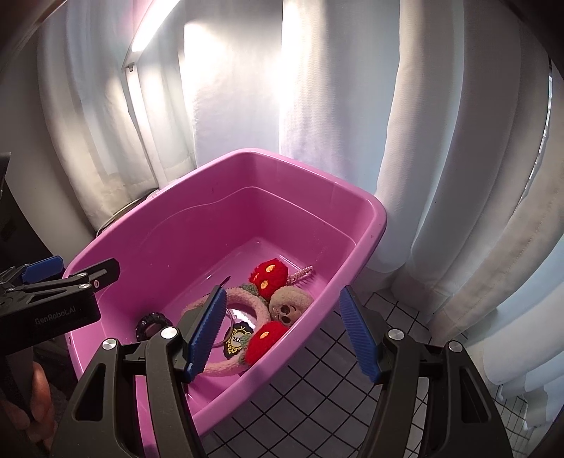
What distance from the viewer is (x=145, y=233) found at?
25.6 cm

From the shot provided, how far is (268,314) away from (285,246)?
148 mm

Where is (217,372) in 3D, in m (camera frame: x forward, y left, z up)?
(0.213, 0.075, -0.156)

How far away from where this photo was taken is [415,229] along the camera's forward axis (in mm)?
238

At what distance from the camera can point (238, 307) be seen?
0.34 meters

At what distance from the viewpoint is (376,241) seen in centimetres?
18.9

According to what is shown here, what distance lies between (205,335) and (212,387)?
254 millimetres

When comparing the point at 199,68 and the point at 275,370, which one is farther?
the point at 199,68

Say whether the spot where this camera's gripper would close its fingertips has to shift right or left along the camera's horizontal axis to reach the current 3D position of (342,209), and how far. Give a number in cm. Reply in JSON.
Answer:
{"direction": "right", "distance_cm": 7.5}

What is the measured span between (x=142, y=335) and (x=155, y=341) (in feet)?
0.92

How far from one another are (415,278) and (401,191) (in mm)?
161

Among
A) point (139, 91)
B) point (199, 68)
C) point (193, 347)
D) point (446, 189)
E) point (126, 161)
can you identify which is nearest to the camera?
point (193, 347)

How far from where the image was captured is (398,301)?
33.6cm

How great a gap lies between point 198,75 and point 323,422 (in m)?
0.56

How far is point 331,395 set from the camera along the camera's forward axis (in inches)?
9.61

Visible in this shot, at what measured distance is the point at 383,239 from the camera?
265 millimetres

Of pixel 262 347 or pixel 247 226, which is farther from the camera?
pixel 247 226

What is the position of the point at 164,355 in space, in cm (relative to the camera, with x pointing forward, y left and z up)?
(6.0, 4.1, -4.1)

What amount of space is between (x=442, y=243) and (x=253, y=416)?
34.3 centimetres

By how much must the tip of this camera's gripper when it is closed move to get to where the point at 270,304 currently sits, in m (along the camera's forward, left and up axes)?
(0.164, 0.016, -0.053)

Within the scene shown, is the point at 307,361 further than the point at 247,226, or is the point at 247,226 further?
the point at 247,226

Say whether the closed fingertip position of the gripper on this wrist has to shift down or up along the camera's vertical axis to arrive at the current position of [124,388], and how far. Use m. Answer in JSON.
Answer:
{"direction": "down", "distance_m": 0.018}

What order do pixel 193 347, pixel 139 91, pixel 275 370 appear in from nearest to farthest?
1. pixel 193 347
2. pixel 275 370
3. pixel 139 91

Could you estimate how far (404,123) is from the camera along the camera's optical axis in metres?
0.15

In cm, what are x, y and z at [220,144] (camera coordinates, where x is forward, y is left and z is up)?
(37.8, 11.7, 18.2)

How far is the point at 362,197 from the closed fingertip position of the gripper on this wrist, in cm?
16.1

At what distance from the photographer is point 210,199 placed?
321 millimetres
